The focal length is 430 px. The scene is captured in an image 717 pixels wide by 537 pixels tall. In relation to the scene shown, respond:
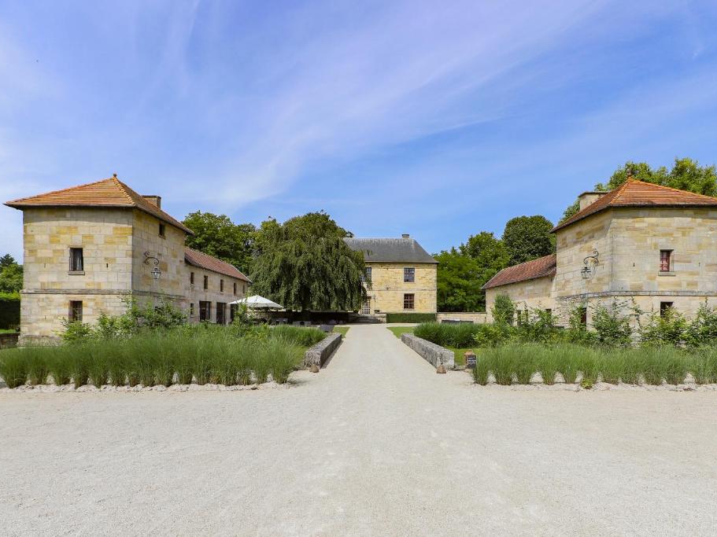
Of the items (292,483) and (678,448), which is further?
(678,448)

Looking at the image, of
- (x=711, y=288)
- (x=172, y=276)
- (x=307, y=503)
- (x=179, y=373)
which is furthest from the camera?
(x=172, y=276)

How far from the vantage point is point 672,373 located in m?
8.31

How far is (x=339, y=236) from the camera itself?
37319 mm

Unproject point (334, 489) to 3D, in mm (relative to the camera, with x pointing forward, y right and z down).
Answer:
(3648, -197, 1880)

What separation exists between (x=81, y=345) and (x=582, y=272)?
17.2 meters

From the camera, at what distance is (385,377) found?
952cm

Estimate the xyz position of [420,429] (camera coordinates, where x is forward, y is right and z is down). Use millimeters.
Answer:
(5446, 797, 2061)

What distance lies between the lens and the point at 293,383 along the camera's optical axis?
878cm

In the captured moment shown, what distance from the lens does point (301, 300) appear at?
97.0ft

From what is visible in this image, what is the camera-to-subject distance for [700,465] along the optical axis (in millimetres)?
4184

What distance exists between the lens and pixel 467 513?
319 centimetres

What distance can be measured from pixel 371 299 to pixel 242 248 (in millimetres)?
16871

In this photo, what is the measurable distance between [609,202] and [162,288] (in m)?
19.1

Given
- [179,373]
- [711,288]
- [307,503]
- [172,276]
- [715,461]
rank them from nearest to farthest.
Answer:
[307,503], [715,461], [179,373], [711,288], [172,276]

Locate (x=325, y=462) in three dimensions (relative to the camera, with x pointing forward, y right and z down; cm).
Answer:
(428, -33, 194)

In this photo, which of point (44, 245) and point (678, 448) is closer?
point (678, 448)

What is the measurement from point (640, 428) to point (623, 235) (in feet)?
43.4

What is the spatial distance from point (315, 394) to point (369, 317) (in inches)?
1344

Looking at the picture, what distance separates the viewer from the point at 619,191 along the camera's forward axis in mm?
17346

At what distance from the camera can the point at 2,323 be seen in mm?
21679

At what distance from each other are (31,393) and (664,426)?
10.3 m

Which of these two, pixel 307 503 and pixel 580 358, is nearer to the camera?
pixel 307 503
